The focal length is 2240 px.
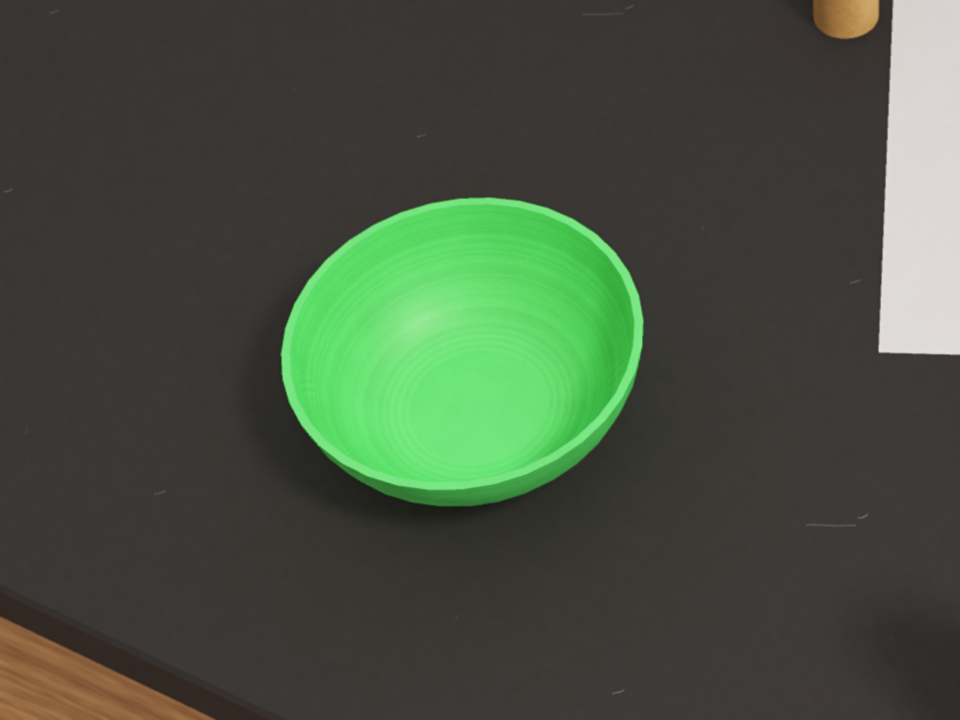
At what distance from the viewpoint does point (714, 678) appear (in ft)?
2.529

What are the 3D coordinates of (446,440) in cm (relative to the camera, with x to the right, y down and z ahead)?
(-1.3, 3.0, 84.1)

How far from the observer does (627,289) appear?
817 mm

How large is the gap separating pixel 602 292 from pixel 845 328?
0.311ft

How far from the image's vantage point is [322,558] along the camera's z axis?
82.2cm

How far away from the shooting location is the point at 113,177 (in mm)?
952

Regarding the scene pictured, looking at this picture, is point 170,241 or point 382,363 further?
point 170,241

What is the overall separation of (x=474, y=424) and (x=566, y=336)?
5.0 centimetres

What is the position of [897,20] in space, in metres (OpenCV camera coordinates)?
(0.176, -0.143, 0.943)

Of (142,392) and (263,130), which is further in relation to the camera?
(263,130)

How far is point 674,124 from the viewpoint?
3.038ft

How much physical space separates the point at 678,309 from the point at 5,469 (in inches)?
10.54

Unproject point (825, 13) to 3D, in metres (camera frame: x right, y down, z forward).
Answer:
(0.144, -0.144, 0.934)

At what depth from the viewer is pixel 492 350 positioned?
86.4 centimetres

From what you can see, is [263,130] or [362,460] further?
[263,130]

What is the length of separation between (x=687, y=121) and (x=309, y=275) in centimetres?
16.9

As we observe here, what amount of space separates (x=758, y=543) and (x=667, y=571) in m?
0.034

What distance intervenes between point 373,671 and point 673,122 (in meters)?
0.275

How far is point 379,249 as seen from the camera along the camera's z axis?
0.857 meters

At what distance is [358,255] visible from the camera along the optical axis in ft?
2.796

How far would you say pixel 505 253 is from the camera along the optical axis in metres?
0.863

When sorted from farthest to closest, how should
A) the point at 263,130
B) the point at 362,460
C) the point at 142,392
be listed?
the point at 263,130 → the point at 142,392 → the point at 362,460

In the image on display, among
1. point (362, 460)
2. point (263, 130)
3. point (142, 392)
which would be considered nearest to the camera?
point (362, 460)
